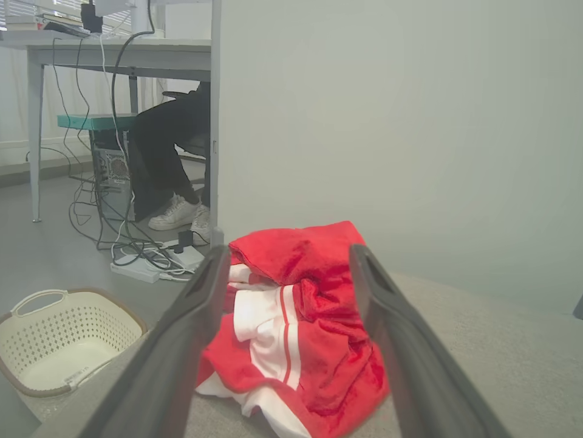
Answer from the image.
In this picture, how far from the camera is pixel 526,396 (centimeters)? 26.7 centimeters.
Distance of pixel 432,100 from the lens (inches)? 24.6 inches.
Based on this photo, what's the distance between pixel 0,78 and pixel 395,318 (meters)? 2.481 meters.
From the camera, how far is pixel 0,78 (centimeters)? 166.1 centimeters.
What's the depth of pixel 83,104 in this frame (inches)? 69.6 inches.
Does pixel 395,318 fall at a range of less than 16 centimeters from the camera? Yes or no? Yes.
